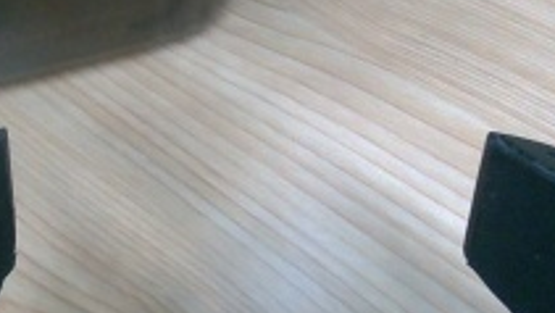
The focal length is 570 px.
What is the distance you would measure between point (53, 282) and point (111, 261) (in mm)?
15

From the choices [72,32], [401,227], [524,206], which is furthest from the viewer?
[72,32]

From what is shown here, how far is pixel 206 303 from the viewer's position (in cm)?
13.6

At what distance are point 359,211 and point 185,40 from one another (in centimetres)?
7.7

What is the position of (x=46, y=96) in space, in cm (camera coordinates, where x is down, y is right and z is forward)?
(-1.8, -6.9, 16.2)

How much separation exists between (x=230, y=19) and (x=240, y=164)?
0.191ft

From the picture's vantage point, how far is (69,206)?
14.4 centimetres

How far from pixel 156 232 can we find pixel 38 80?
0.208ft

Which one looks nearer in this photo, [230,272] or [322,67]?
[230,272]

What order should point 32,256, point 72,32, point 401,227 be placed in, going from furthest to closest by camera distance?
point 72,32 → point 401,227 → point 32,256

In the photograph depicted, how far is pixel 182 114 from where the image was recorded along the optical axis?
0.166m

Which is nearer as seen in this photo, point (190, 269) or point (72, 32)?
point (190, 269)

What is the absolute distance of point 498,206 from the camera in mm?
93

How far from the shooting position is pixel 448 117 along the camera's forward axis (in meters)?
0.181

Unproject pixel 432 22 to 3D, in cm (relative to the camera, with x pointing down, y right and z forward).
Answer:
(-4.6, 5.2, 20.5)

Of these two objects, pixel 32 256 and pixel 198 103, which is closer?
pixel 32 256

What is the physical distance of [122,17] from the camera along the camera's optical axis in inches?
7.29

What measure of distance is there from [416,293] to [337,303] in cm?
2.0

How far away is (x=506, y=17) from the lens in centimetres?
21.1

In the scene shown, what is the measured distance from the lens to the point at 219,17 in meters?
0.192

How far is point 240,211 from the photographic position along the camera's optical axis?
152mm

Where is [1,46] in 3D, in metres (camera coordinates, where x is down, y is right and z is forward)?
(-0.035, -0.088, 0.171)

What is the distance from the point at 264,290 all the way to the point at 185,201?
0.101 ft
